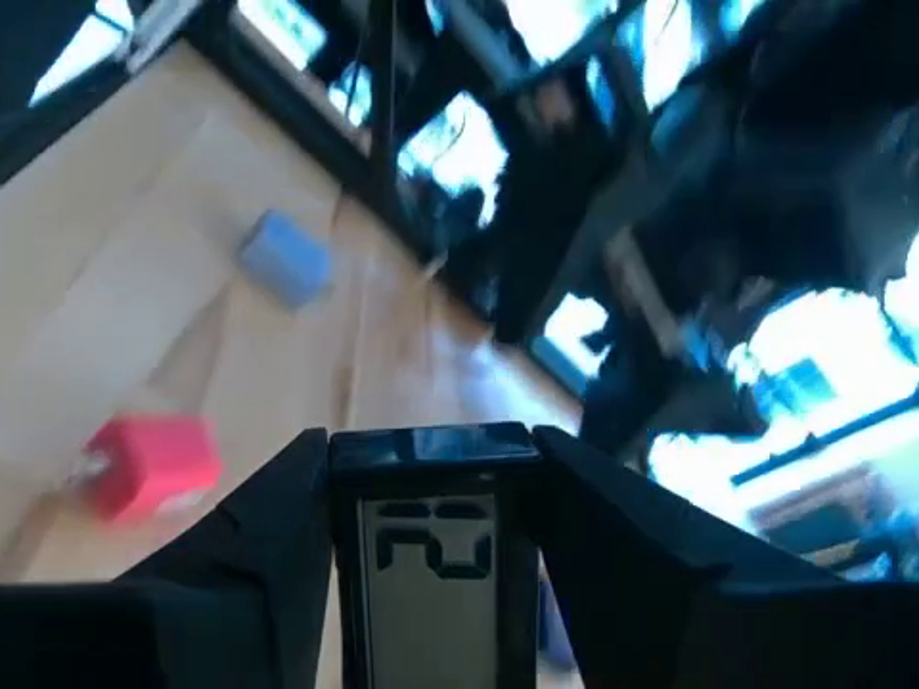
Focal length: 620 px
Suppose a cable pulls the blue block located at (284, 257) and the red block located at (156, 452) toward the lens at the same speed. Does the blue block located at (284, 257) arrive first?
no
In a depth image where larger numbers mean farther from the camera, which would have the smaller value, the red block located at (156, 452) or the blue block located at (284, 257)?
the red block
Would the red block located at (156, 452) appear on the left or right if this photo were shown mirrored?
right
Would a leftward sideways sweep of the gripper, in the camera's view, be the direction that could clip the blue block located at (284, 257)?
yes
